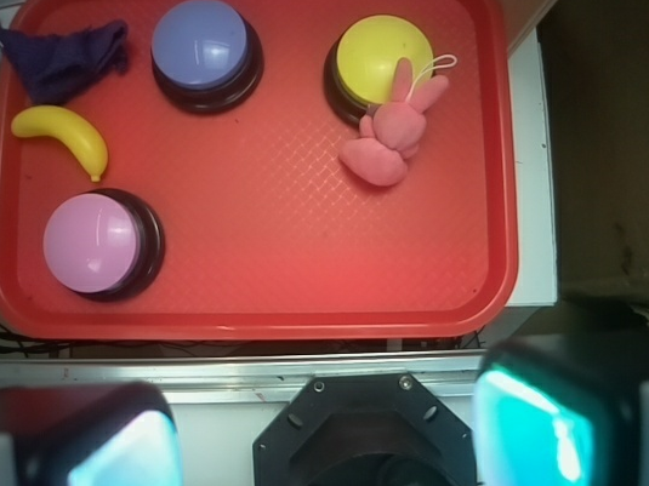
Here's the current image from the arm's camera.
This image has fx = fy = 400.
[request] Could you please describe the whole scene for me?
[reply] A red tray with a textured surface sits on a white surface, holding blue, yellow and pink buttons with dark bases, along with a yellow toy banana and a crumpled dark purple cloth. A pink plush bunny with a white loop rests against the yellow button. Two blurry gripper fingers with glowing blue-green surfaces appear at the bottom corners, with a black mechanical part between them.
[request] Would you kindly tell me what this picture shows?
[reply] It shows a view from above of a red tray holding three round push buttons, a toy banana, a pink plush bunny and a dark cloth, with parts of a gripper along the bottom edge.
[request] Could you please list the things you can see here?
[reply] There is a red tray, three round buttons in blue, yellow and pink, a toy banana, a pink bunny plush, a dark purple cloth, and parts of a gripper.
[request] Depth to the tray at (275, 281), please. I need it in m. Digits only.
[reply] 0.305
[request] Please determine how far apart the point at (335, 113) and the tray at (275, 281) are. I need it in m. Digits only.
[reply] 0.141
